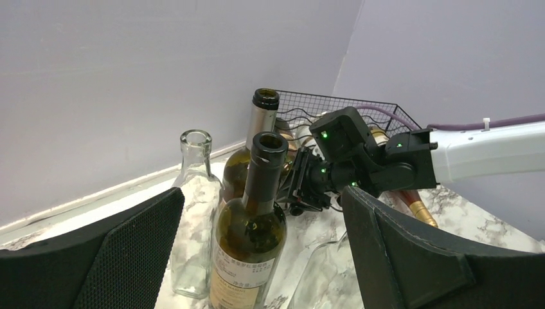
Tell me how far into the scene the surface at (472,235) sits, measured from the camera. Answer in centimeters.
about 60.5 cm

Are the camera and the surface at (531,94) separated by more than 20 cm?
yes

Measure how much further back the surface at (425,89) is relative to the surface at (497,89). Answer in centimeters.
about 10.9 cm

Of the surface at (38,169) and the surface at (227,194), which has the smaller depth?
the surface at (227,194)

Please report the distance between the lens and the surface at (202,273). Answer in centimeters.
about 36.7 cm

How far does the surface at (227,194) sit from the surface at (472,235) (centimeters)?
about 56.9 cm

